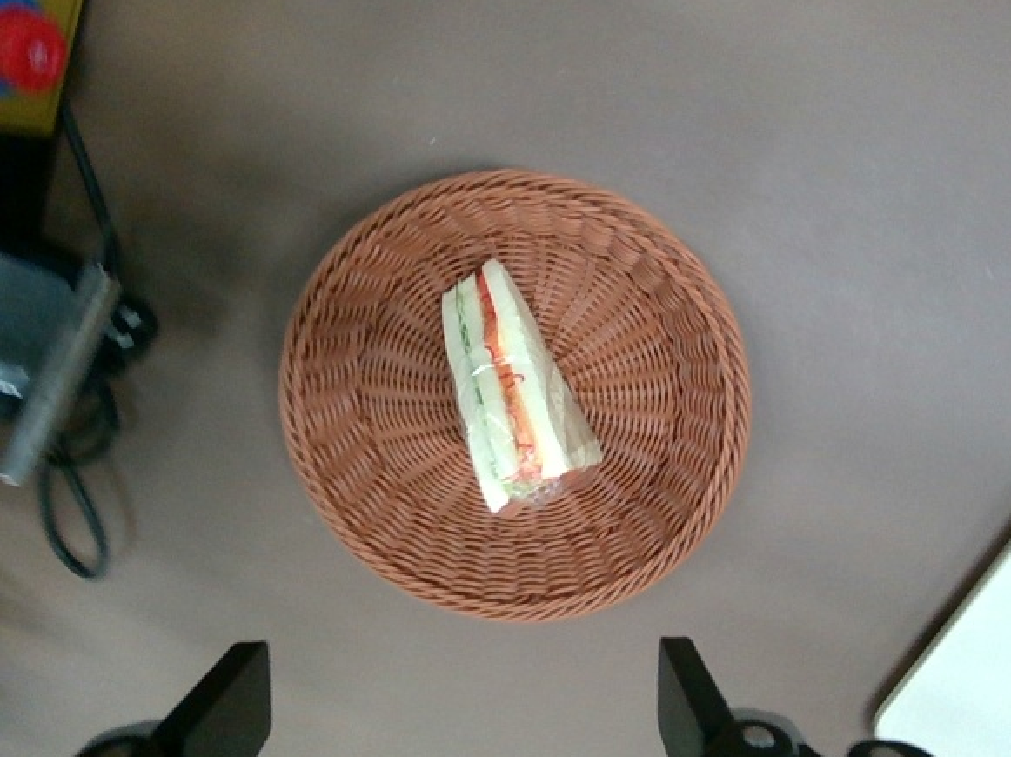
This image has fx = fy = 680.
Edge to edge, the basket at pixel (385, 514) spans 29cm.
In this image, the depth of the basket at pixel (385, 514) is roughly 47cm.
